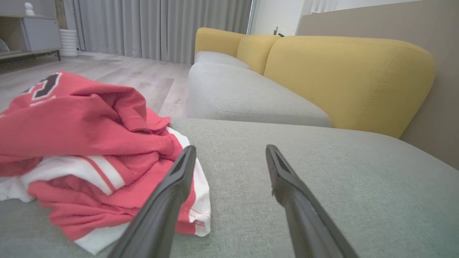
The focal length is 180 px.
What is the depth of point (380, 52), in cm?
63.9
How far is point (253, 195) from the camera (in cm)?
21.6
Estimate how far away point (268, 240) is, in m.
0.172
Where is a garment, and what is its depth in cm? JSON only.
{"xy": [79, 121], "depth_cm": 14.7}
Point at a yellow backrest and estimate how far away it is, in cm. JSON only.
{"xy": [364, 77], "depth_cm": 67.8}
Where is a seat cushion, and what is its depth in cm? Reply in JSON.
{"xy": [233, 94], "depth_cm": 70.8}
